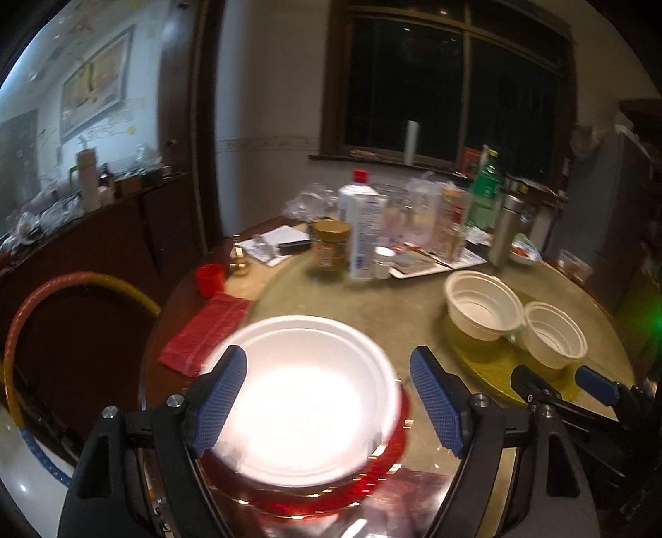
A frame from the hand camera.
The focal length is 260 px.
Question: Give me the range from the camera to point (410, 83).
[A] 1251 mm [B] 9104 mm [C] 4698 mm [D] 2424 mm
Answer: [A]

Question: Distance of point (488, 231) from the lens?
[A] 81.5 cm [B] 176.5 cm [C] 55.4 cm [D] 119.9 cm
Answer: [A]

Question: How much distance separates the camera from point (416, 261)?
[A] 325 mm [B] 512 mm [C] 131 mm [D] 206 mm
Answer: [B]

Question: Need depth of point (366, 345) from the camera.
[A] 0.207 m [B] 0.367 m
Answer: [A]

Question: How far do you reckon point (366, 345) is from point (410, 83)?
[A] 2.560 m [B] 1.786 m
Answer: [B]

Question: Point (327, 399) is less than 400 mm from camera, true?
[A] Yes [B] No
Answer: [A]

